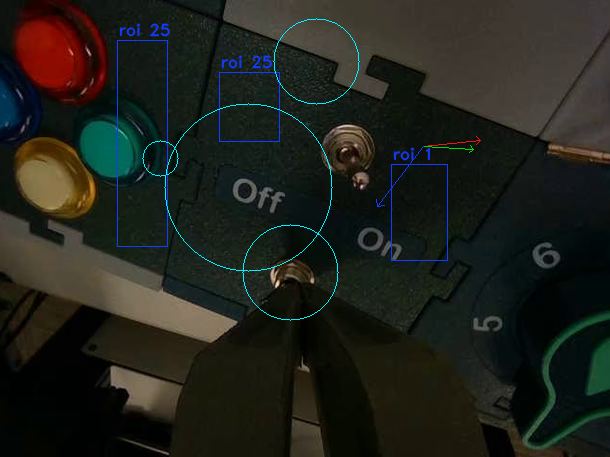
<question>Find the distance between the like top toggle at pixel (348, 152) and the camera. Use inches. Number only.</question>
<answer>5.1</answer>
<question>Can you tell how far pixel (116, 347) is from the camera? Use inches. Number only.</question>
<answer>16.7</answer>
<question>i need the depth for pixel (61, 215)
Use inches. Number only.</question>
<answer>6.1</answer>
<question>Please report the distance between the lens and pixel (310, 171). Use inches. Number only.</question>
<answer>5.3</answer>
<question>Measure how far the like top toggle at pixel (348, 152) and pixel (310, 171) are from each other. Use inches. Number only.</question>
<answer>0.6</answer>
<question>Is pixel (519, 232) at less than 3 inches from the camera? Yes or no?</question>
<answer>no</answer>
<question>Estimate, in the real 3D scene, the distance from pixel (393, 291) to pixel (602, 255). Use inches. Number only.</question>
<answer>2.5</answer>
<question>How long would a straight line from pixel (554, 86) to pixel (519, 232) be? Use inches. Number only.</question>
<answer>1.7</answer>
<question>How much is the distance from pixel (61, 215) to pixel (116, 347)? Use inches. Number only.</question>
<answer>12.6</answer>
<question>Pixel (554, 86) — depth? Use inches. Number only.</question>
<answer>4.4</answer>
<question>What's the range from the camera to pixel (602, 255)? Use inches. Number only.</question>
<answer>5.2</answer>
